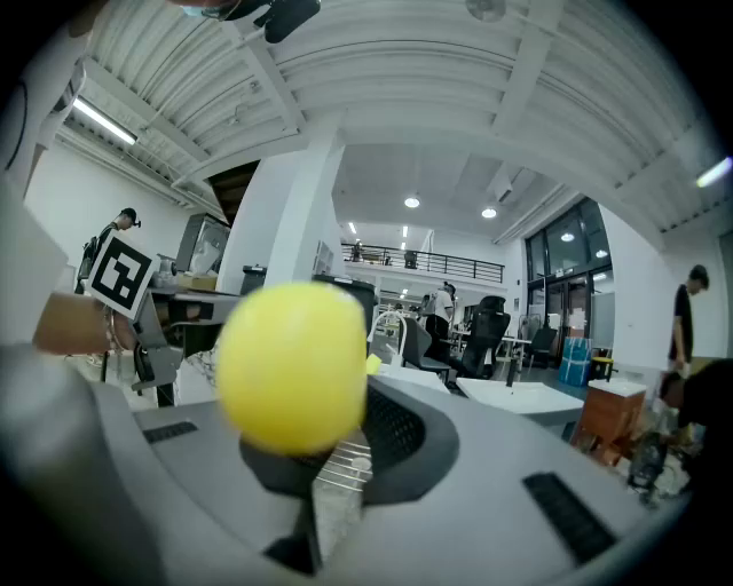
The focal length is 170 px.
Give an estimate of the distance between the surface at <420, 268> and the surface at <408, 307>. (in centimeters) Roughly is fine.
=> 159 cm
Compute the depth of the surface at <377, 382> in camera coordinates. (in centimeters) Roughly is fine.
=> 9 cm
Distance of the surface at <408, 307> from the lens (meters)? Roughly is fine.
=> 6.18 m
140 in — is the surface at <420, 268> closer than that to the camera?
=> no
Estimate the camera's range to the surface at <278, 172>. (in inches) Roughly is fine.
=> 65 in
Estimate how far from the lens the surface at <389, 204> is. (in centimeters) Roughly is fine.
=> 580 cm
